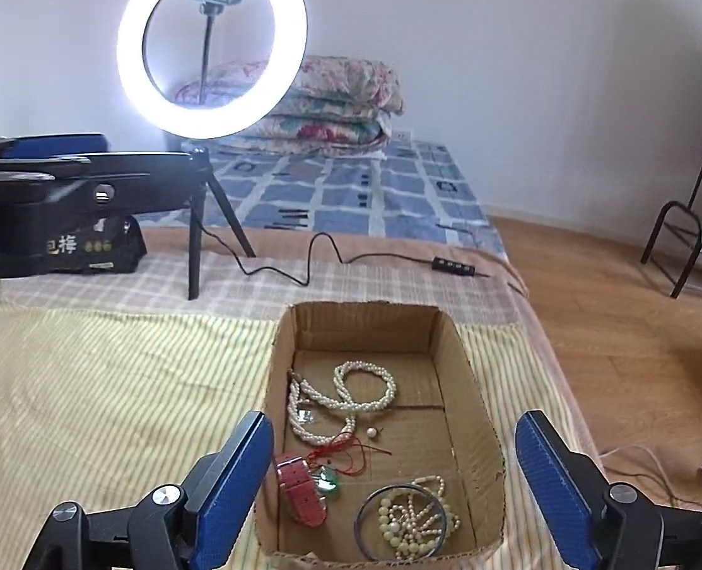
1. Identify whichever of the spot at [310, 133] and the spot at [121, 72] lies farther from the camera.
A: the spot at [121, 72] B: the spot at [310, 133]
B
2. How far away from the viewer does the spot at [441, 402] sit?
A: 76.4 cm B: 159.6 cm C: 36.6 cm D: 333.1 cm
C
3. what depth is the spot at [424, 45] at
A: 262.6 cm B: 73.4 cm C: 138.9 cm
C
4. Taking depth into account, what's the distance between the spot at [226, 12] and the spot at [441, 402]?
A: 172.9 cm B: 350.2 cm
A
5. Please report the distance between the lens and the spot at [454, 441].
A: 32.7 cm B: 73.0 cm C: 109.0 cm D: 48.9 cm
A
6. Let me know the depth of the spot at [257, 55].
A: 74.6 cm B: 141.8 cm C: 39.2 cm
B
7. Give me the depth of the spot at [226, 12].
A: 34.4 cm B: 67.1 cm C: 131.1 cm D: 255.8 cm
C
